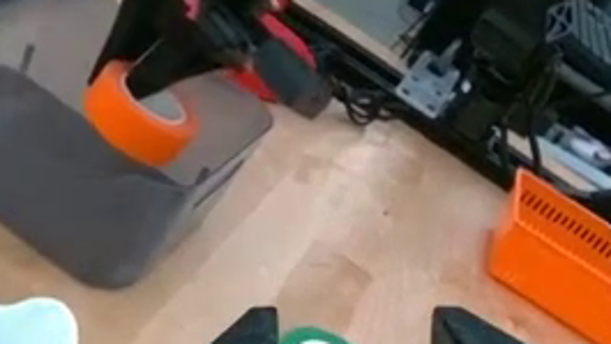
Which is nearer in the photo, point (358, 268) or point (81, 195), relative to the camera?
point (81, 195)

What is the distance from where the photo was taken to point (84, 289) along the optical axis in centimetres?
37.8

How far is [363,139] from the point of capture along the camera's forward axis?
68.6 centimetres

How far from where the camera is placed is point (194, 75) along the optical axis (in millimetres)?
416

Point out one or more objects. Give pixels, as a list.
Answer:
- open grey bin [21, 125]

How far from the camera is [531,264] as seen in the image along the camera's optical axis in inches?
23.18

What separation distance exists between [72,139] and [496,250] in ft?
1.101

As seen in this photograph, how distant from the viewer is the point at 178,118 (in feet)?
1.420

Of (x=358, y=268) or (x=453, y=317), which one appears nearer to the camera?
(x=453, y=317)

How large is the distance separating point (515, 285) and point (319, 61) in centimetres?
29.1

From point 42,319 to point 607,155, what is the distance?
907mm

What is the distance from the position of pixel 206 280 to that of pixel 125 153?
0.086 meters

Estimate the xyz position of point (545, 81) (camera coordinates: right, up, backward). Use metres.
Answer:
(0.230, 0.086, -0.730)

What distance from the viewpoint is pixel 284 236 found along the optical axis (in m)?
0.504

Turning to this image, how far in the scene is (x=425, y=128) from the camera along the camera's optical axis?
2.515 ft

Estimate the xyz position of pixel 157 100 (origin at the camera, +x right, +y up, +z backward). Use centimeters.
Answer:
(-8.6, 4.1, -43.3)

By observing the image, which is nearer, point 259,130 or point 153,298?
point 153,298

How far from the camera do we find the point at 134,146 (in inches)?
16.18
